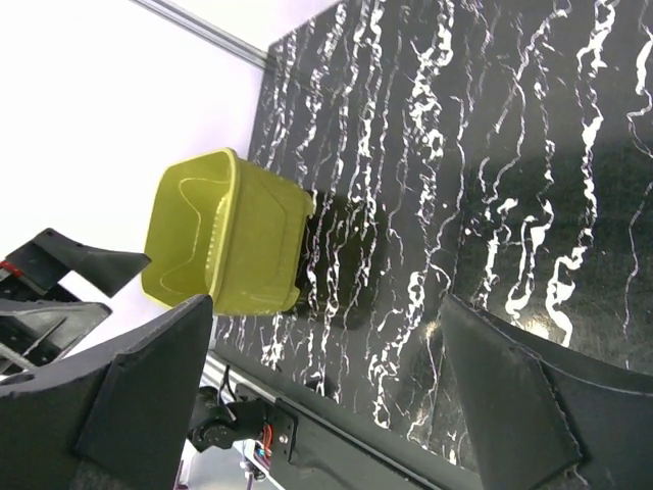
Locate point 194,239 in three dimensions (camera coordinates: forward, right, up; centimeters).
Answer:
(91.4, -31.2, 2.3)

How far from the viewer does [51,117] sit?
741 millimetres

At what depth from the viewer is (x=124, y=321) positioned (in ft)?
2.770

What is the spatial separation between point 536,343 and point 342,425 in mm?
527

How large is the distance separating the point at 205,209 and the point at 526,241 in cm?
71.5

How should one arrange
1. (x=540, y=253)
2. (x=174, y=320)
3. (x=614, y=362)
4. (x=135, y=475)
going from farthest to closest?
(x=540, y=253) > (x=614, y=362) > (x=174, y=320) > (x=135, y=475)

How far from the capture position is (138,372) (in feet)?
0.298

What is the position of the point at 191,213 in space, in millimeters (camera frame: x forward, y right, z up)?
(907, -317, 81)

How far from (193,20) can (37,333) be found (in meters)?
0.789

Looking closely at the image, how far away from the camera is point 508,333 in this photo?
102 mm

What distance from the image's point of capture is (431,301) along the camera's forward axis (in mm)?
489

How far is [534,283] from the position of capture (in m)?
0.401

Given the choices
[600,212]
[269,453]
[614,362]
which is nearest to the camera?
[614,362]

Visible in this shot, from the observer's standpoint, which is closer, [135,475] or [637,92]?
[135,475]

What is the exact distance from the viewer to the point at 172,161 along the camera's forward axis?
2.901 feet

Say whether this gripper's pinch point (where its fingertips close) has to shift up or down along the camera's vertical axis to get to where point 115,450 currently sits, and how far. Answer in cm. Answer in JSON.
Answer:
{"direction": "down", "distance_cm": 2.2}

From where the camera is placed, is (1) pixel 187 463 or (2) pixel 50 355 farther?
(1) pixel 187 463

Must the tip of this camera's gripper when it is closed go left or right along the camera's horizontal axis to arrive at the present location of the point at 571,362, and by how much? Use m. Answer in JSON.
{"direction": "right", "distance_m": 0.052}

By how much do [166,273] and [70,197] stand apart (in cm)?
23.5

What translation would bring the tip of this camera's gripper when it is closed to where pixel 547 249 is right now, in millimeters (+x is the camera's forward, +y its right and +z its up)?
(247, 218, 19)

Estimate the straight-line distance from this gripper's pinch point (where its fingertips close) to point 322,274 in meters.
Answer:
0.507

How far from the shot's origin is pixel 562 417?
0.072 m

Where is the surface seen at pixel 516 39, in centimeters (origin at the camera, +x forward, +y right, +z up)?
(46.1, 21.7, 24.5)

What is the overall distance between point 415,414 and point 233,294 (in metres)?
0.306

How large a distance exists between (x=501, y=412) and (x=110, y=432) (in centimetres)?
8.9

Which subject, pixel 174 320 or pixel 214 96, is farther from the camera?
pixel 214 96

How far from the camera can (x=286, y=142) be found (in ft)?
2.680
